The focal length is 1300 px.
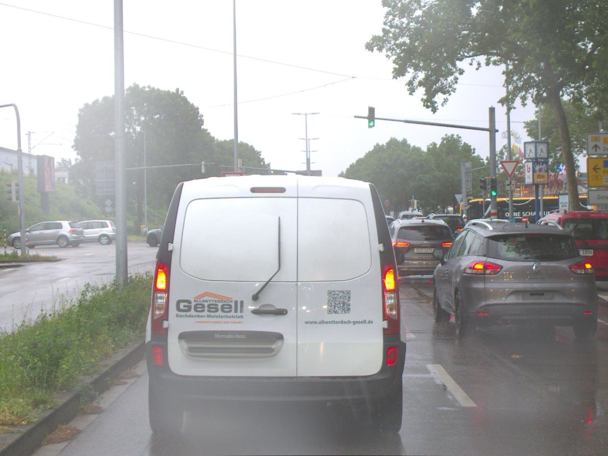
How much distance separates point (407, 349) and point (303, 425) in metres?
0.82

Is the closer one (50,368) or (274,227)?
(274,227)

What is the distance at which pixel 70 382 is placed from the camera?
10.00 metres

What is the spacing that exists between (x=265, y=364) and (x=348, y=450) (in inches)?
30.9

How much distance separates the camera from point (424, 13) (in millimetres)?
45040

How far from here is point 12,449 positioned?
25.1 feet

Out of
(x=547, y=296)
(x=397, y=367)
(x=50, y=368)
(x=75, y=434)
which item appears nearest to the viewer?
(x=397, y=367)

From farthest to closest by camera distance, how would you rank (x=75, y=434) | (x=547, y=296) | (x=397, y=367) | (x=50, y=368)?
(x=547, y=296)
(x=50, y=368)
(x=75, y=434)
(x=397, y=367)

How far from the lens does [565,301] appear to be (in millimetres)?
15226

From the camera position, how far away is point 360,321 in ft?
27.3

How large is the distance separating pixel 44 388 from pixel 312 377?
2.48 metres

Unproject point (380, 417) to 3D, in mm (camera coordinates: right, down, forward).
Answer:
(502, 1235, 8529)

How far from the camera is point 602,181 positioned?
40.7m

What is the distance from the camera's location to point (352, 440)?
8.32m

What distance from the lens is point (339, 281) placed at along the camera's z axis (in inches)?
327

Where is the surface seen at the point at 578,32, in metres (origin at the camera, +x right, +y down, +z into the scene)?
(7.02, -4.96, 33.14)

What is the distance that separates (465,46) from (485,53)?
2.41 metres

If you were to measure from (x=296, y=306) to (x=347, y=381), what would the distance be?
58 centimetres

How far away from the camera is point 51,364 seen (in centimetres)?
998

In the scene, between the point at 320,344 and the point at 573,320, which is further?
the point at 573,320

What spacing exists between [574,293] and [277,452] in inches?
305

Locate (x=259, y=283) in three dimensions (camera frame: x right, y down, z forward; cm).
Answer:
(-28, 35, 830)

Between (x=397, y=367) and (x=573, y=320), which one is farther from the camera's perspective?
(x=573, y=320)
